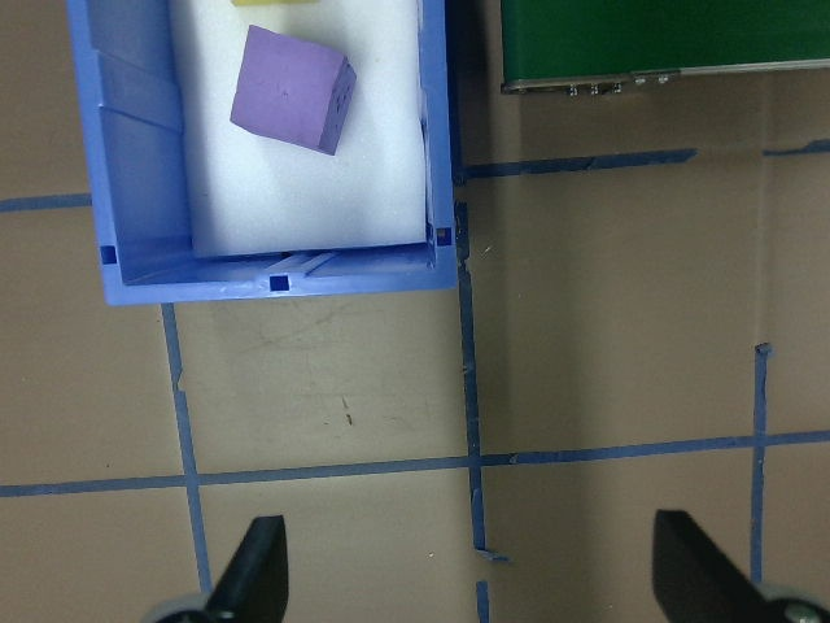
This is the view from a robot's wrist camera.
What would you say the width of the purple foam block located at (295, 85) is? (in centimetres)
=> 7.2 centimetres
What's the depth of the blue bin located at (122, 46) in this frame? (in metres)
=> 0.357 metres
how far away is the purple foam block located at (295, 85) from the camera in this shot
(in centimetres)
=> 37.0 centimetres
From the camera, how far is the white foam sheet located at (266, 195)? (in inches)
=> 17.2 inches
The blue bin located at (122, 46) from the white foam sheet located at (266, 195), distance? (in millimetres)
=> 127 millimetres
